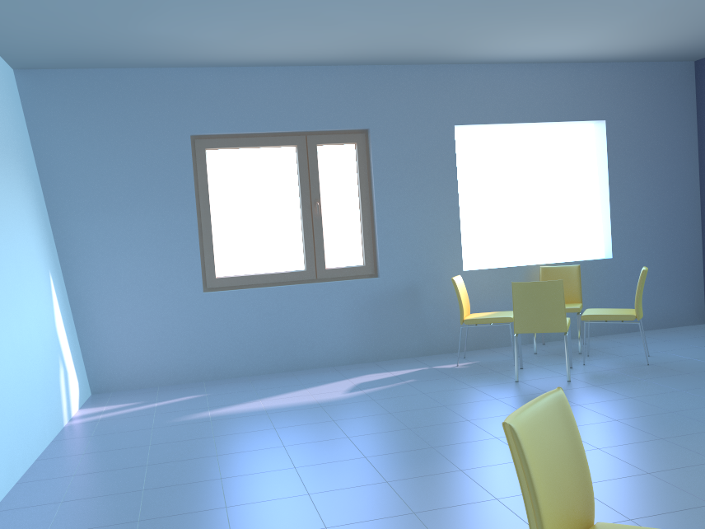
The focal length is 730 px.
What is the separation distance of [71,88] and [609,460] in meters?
4.61

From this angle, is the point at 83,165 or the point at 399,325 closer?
the point at 83,165

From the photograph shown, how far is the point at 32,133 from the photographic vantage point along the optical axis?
219 inches

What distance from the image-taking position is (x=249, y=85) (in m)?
5.92

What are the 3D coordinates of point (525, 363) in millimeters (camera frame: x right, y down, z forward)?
(1355, 776, 5672)

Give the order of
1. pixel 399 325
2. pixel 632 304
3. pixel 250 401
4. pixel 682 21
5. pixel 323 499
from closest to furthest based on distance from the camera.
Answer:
pixel 323 499 → pixel 250 401 → pixel 682 21 → pixel 399 325 → pixel 632 304

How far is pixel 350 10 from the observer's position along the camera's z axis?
4596 mm

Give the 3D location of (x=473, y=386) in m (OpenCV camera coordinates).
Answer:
(0.84, 0.84, 5.02)

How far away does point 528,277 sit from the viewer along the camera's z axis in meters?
6.53

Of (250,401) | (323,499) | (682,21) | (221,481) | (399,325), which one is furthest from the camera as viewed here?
(399,325)

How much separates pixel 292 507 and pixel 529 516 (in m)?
1.71

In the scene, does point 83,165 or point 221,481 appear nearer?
point 221,481

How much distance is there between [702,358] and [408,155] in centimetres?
282

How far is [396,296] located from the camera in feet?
20.5

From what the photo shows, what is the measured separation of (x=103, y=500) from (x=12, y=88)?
3.38m

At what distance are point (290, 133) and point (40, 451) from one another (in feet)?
10.3

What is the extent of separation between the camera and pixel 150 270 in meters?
5.78

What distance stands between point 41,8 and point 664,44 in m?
4.77

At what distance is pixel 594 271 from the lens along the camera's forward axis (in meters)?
6.68

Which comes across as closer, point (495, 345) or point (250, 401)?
point (250, 401)

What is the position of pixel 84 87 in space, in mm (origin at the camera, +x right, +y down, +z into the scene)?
(-2047, -1348, 5638)

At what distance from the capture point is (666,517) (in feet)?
8.65

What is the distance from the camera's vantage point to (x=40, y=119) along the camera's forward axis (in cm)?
557
